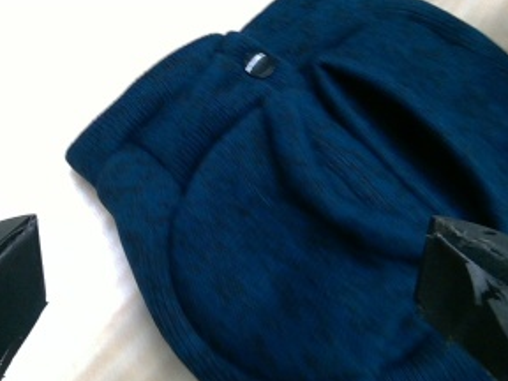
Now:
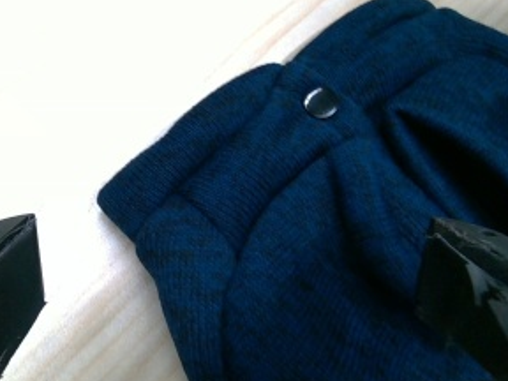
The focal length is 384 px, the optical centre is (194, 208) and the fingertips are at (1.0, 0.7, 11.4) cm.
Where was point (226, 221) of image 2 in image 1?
[172, 159]
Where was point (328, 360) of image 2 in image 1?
[262, 270]
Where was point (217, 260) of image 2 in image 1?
[164, 192]
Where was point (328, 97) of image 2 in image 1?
[268, 61]
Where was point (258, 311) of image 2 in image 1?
[200, 232]
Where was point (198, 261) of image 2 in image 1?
[147, 194]
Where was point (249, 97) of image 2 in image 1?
[193, 61]
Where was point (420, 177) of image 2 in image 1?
[346, 120]
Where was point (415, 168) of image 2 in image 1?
[341, 113]
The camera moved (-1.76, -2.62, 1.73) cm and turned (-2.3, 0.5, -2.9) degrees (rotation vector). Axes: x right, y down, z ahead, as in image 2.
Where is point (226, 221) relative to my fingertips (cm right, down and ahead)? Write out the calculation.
Match in image 1: (172, 159)
Lens distortion: small
Without the rotation = (172, 159) rotated by (2.3, -0.5, 2.9) degrees = (171, 142)
Shift in y = 142 - 221 = -79 px
Pixels from centre = 142 - 208 = -66 px
Depth = (focal length * move down - pixels from centre * move ahead) / shift = (384 * (-2.62) - (-66) * 1.73) / (-79) = (-1006.08 - (-114.18)) / (-79) = -891.9 / (-79) = 11.3 cm
Right of the camera = (x - centre x) * depth / focal length = (226 - 194) * 11.3 / 384 = 0.9 cm
Down from the camera = (y - centre y) * depth / focal length = (221 - 208) * 11.3 / 384 = 0.4 cm
Offset = (right, down, depth) - fingertips = (0.9, 0.4, 11.3) - (1.0, 0.7, 11.4) = (-0.1, -0.3, -0.1) cm
Between the fingers? yes
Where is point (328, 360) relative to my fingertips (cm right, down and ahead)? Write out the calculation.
Match in image 1: (262, 270)
Lens distortion: small
Without the rotation = (262, 270) rotated by (2.3, -0.5, 2.9) degrees = (255, 257)
Shift in y = 257 - 360 = -103 px
Pixels from centre = 257 - 208 = 49 px
Depth = (focal length * move down - pixels from centre * move ahead) / shift = (384 * (-2.62) - 49 * 1.73) / (-103) = (-1006.08 - 84.77) / (-103) = -1090.85 / (-103) = 10.6 cm
Right of the camera = (x - centre x) * depth / focal length = (328 - 194) * 10.6 / 384 = 3.7 cm
Down from the camera = (y - centre y) * depth / focal length = (360 - 208) * 10.6 / 384 = 4.2 cm
Offset = (right, down, depth) - fingertips = (3.7, 4.2, 10.6) - (1.0, 0.7, 11.4) = (2.7, 3.5, -0.8) cm
Between the fingers? no
